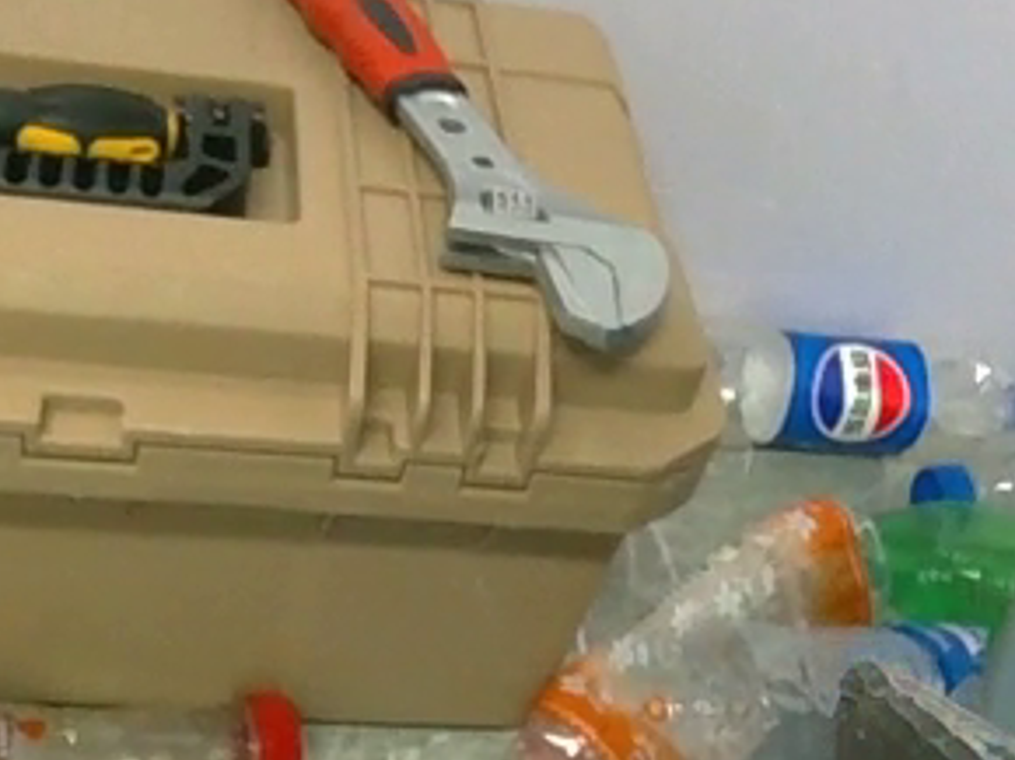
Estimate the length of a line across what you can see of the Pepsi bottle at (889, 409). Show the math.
Real size ≈ 5.7 cm
Opposite edges: (886, 458), (895, 343)
Size in the image = √((895 − 886)² + (458 − 343)²) = 115 px
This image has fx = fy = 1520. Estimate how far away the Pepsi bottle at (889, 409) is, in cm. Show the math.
Distance from the camera = focal length × real size ÷ size in the image = 1520 × 5.7 ÷ 115 = 75.3 cm
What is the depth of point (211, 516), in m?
0.487
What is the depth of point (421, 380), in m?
0.436
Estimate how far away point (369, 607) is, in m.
0.532
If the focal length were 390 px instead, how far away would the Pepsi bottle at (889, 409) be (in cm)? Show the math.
Distance from the camera = focal length × real size ÷ size in the image = 390 × 5.7 ÷ 115 = 19.3 cm
